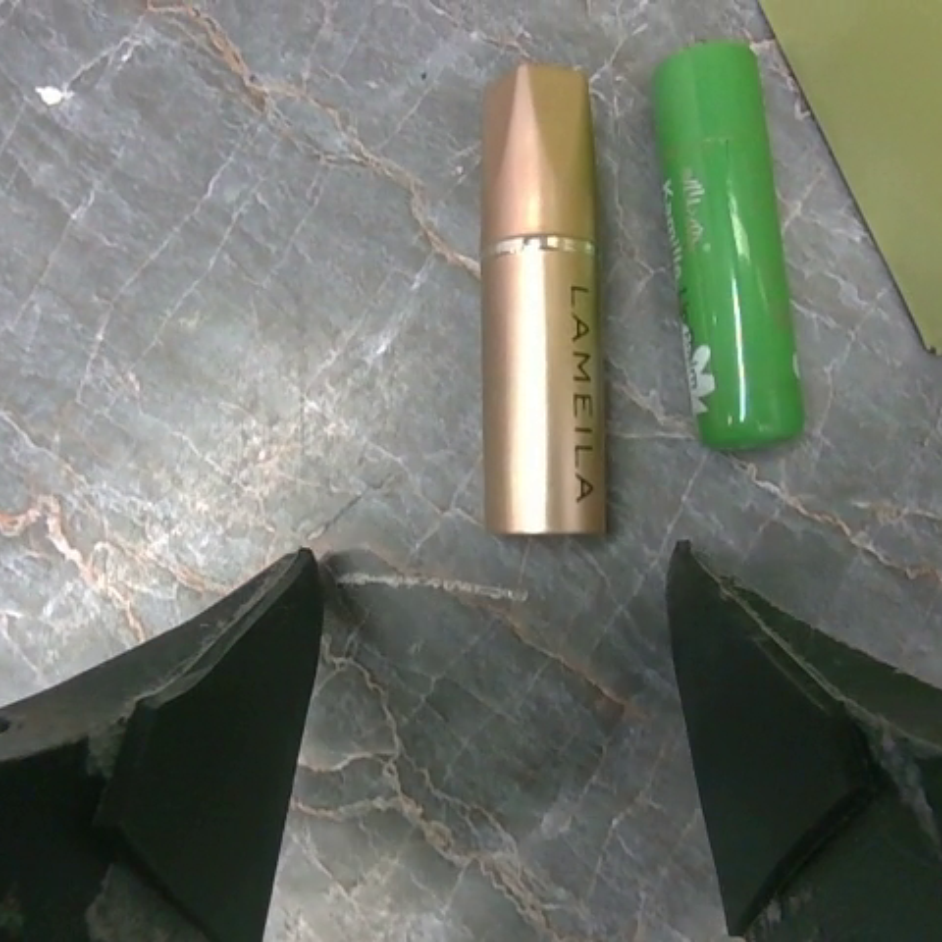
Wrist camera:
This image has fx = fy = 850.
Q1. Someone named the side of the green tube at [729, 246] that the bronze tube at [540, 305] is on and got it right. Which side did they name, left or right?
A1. left

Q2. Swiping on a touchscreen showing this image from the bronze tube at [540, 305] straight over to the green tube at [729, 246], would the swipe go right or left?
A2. right

